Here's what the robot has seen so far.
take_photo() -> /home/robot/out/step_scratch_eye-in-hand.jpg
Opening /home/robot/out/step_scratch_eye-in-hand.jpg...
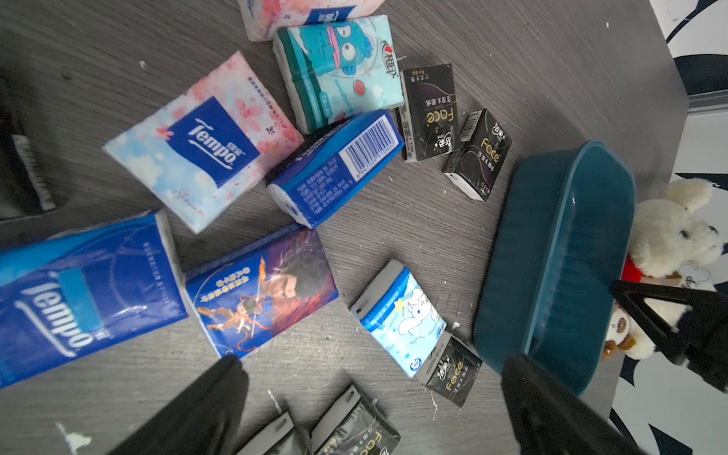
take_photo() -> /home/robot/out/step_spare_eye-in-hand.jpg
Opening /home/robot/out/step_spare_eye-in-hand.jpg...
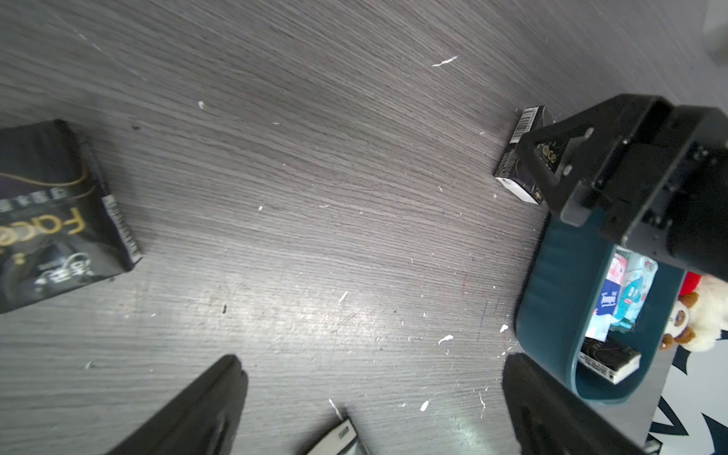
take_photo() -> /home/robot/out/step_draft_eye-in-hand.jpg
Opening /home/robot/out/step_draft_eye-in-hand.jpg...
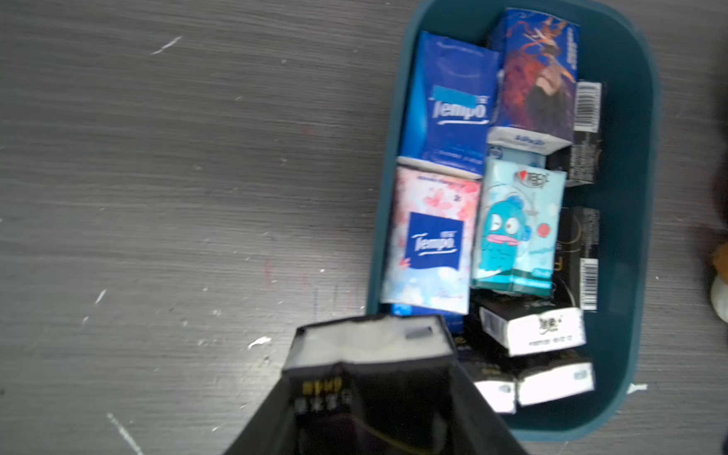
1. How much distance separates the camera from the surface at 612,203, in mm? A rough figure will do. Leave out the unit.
171
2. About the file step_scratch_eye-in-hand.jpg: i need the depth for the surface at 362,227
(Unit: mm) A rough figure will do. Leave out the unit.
219
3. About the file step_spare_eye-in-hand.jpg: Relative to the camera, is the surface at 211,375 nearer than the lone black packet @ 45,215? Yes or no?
Yes
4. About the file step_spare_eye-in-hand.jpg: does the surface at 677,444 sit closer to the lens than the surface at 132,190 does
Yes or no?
No
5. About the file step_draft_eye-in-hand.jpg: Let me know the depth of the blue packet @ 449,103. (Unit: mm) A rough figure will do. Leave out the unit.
157
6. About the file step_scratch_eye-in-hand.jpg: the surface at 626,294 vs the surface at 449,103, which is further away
surface at 626,294
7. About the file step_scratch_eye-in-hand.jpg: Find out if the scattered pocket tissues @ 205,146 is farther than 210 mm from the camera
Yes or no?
No
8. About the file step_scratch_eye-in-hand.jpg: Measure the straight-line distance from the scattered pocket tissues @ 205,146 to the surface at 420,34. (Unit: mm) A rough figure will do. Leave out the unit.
185
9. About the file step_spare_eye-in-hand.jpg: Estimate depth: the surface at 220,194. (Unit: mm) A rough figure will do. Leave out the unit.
153
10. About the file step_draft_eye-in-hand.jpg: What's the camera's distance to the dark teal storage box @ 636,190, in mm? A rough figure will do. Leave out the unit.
162
